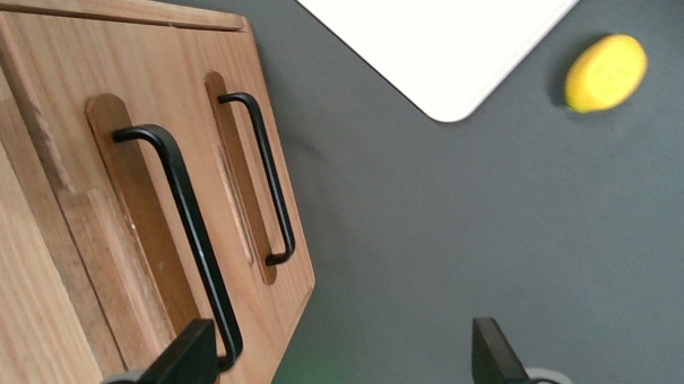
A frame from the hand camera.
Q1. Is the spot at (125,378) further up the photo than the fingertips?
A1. no

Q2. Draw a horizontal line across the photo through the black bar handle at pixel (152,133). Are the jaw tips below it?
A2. yes

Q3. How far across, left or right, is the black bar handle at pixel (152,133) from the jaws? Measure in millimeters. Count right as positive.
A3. -117

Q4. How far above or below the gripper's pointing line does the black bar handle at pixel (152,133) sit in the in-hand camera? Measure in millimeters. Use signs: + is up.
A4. 65

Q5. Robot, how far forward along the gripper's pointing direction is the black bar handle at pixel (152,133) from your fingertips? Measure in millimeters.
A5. 109

